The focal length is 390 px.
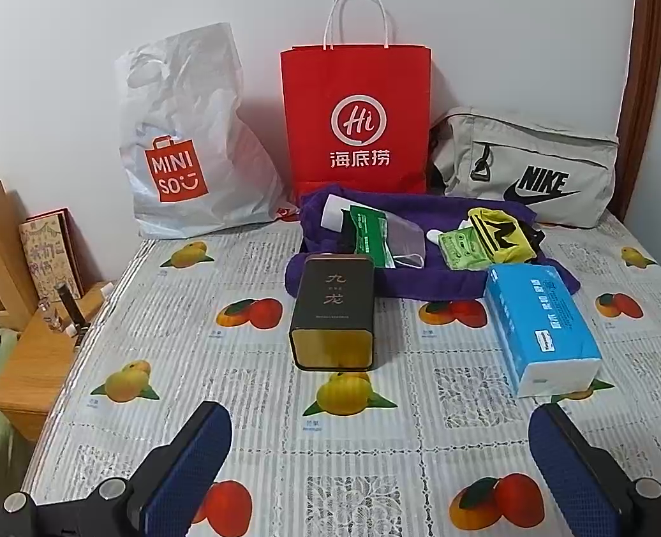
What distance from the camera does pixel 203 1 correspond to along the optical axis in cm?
55.3

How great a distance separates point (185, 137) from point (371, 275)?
323mm

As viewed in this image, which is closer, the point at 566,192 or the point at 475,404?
the point at 475,404

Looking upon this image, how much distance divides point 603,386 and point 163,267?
61.0 cm

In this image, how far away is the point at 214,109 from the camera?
496mm

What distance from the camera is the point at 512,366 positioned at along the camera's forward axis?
35.3cm

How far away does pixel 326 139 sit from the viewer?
604mm

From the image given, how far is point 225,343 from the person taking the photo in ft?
1.427

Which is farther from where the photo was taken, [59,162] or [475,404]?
[59,162]

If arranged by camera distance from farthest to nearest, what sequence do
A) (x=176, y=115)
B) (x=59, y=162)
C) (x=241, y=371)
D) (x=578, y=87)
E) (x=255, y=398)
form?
(x=59, y=162) > (x=578, y=87) > (x=176, y=115) > (x=241, y=371) > (x=255, y=398)

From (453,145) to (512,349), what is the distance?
39.3 cm

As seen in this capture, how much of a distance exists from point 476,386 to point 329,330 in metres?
0.160

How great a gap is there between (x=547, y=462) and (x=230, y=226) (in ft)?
1.912

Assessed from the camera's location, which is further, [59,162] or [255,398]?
[59,162]

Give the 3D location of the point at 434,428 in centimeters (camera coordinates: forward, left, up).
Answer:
(32.7, -9.2, -14.6)

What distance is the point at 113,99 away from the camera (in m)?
0.642

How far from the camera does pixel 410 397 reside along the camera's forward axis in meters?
0.360

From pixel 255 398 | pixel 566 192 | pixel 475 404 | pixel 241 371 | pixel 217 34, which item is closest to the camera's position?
pixel 475 404

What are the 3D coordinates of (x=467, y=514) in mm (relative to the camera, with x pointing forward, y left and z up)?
(256, -106, -198)

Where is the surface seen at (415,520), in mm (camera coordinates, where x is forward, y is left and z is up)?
(259, -62, -199)

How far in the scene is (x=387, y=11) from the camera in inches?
22.76

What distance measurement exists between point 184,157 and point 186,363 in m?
0.287

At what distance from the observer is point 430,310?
0.457m
